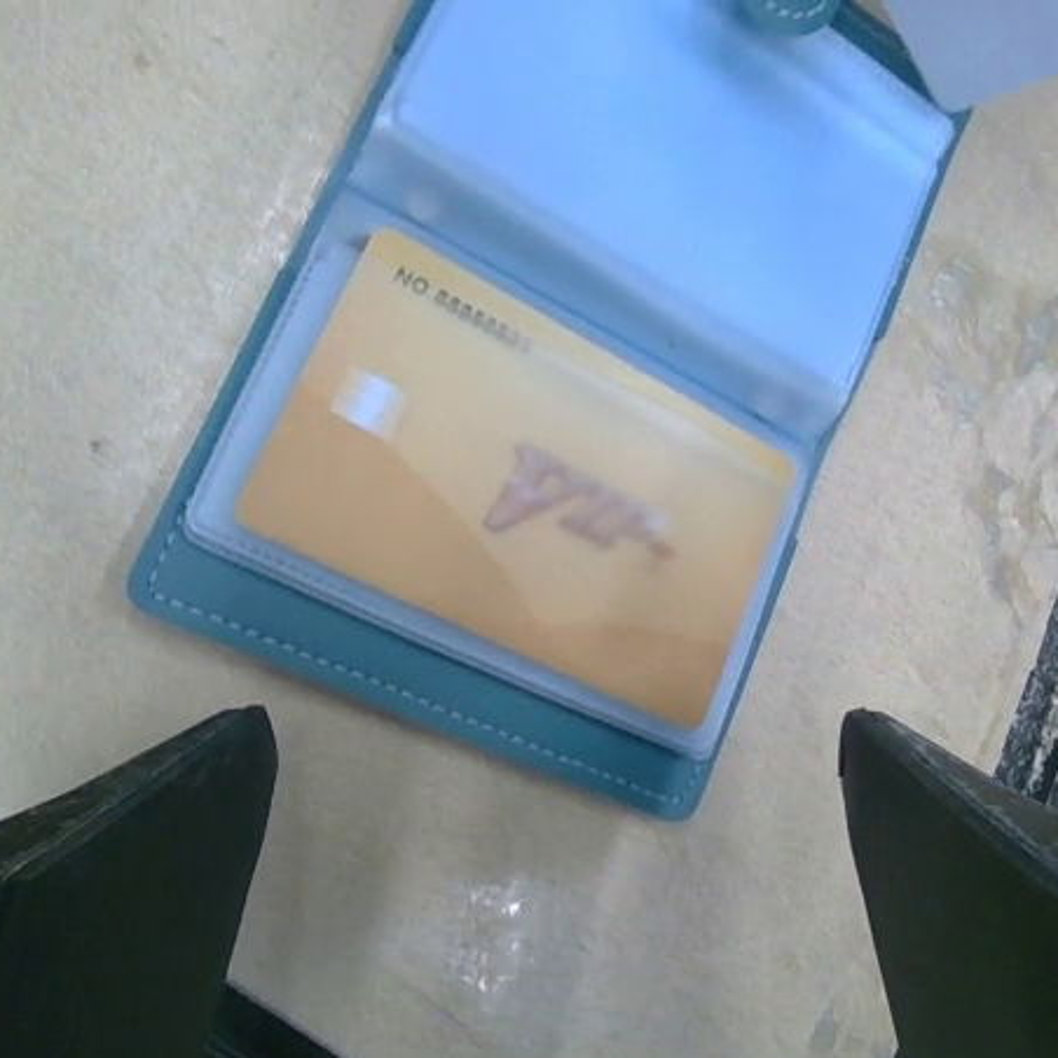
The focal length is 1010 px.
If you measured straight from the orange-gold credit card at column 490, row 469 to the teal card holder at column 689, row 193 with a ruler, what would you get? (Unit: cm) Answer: 6.2 cm
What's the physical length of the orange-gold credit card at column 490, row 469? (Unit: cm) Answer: 8.6 cm
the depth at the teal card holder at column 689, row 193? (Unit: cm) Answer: 17.8 cm
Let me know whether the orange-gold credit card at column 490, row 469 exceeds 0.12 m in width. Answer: no
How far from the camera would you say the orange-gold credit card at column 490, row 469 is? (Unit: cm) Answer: 16.6 cm
